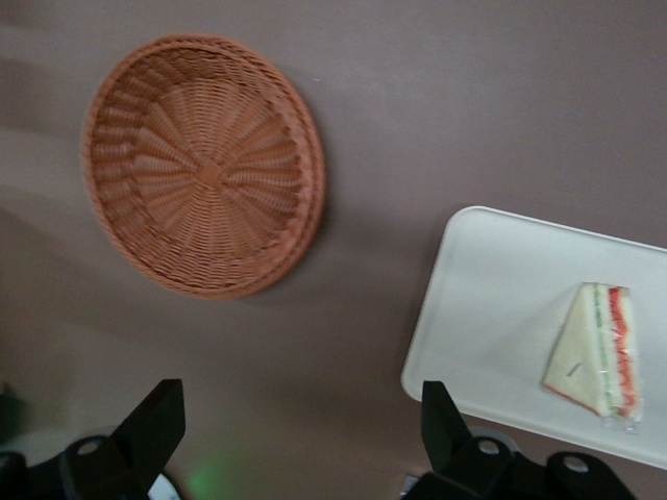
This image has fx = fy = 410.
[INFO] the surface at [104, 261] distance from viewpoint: 56.8 centimetres
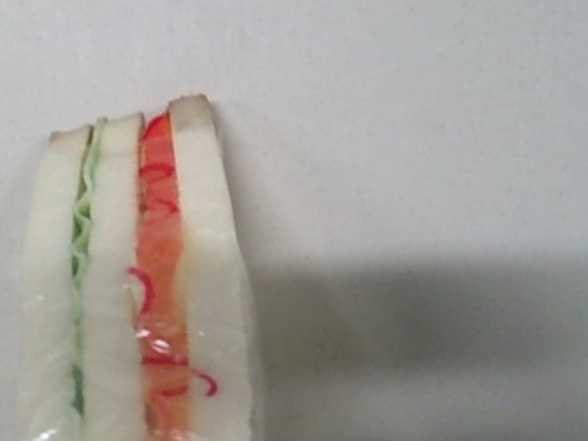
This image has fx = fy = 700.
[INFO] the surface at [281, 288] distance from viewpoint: 20.1 centimetres
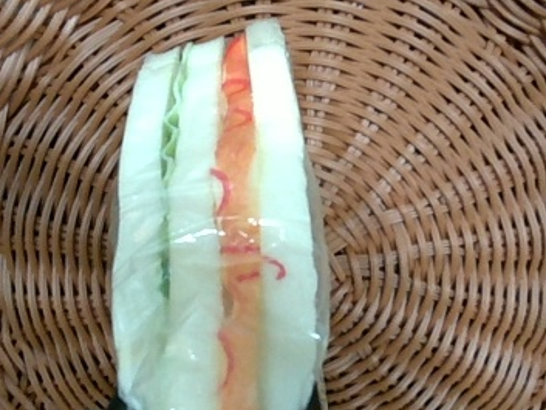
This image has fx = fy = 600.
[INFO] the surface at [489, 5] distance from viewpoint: 20.0 centimetres
